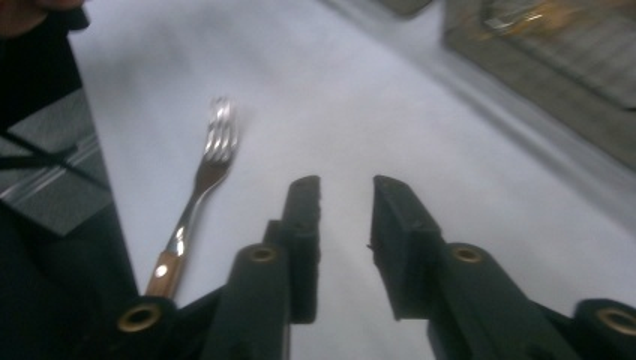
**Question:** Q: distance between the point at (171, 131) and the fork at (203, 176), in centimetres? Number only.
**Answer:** 5.5

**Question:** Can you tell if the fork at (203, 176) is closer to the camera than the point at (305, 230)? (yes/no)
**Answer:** No

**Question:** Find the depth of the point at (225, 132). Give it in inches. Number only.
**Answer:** 8.8

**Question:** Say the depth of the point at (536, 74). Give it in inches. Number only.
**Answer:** 6.7

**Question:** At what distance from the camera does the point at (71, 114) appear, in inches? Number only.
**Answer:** 52.3

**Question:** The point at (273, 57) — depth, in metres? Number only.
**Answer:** 0.245

